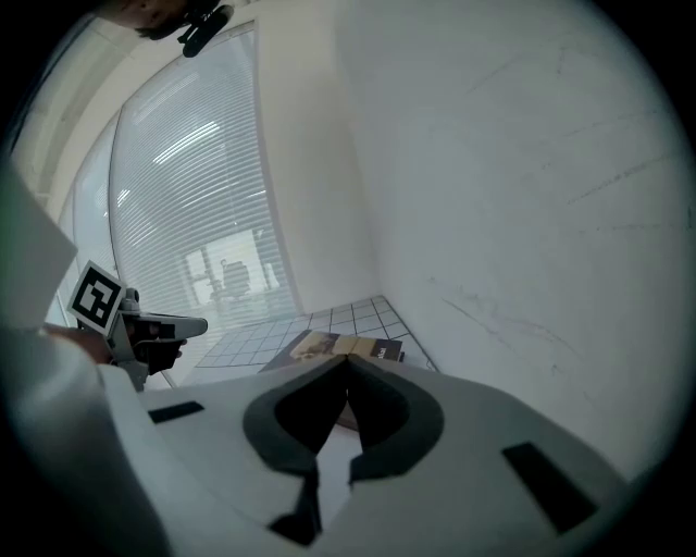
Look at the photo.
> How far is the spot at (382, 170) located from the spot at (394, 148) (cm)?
7.5 centimeters
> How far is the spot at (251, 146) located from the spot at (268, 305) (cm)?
56.4 centimeters
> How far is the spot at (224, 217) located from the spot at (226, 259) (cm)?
15.1 centimeters
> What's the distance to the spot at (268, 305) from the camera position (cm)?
55.8 centimeters
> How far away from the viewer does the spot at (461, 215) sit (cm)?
13.7 centimeters
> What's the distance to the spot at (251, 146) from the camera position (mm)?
424 millimeters
